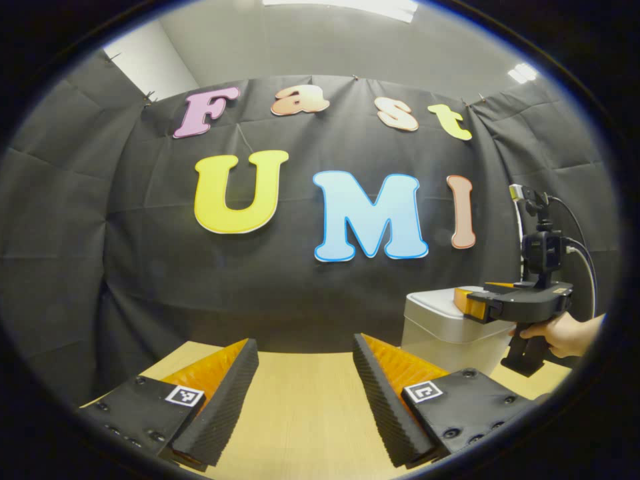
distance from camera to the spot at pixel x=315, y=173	30.4 in.
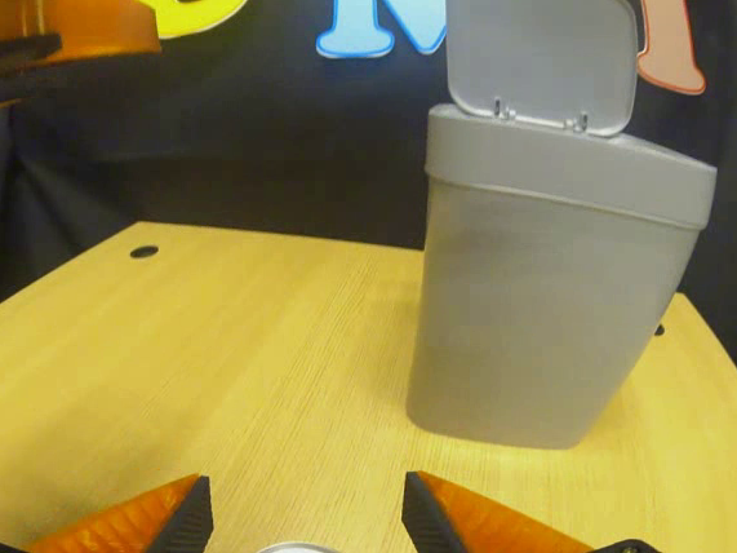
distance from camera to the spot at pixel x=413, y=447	12.9 in.
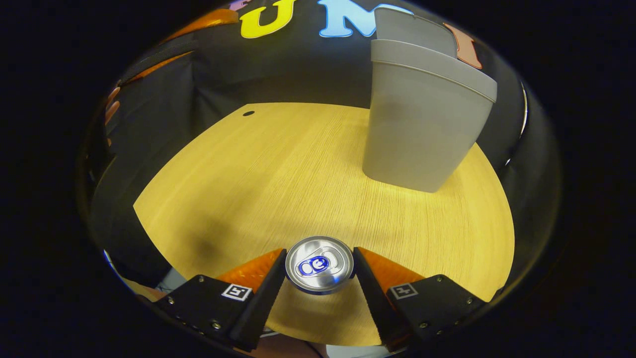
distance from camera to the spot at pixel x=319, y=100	22.1 in.
